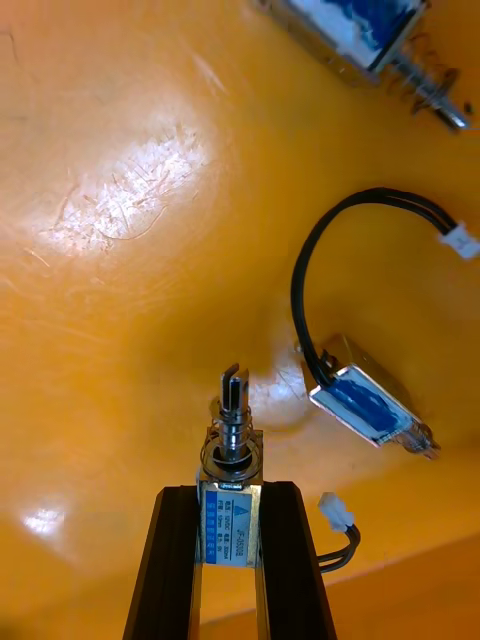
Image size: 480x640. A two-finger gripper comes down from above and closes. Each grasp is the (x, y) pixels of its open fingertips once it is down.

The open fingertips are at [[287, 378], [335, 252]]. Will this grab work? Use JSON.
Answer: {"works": false, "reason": "slips"}

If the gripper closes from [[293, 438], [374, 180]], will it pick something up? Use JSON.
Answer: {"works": true}

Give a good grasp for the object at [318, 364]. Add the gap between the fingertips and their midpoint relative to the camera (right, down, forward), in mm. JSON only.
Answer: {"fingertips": [[261, 410], [433, 317]], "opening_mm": 55, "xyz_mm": [31, 16, 111]}

